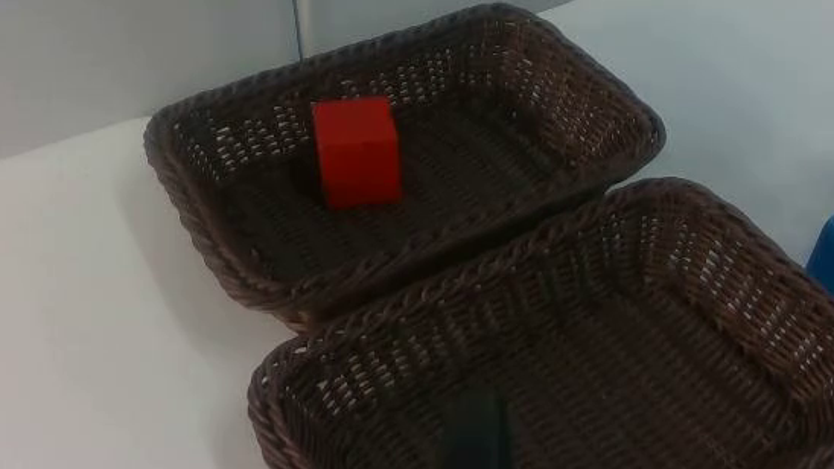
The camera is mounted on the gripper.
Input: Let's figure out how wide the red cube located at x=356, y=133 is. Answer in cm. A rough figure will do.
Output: 5
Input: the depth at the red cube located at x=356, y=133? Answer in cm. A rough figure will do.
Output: 58
